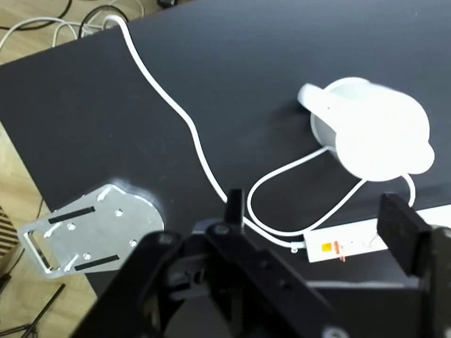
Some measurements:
[request] Quick check: width of the metal plate?
(A) 0.161m (B) 0.279m
[reply] A
